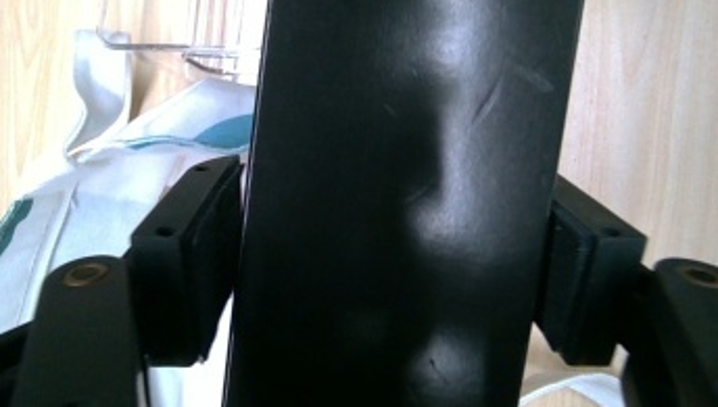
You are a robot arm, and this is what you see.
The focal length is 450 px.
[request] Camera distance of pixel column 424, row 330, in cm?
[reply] The camera is separated from pixel column 424, row 330 by 8.4 cm.
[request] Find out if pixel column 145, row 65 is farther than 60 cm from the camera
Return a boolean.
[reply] false
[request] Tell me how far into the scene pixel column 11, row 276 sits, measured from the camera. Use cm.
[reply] Along the camera's viewing axis, pixel column 11, row 276 is 18.3 cm out.
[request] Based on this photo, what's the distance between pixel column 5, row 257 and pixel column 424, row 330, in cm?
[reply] The direct distance between pixel column 5, row 257 and pixel column 424, row 330 works out to 18.1 cm.
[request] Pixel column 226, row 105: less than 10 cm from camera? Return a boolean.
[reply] false
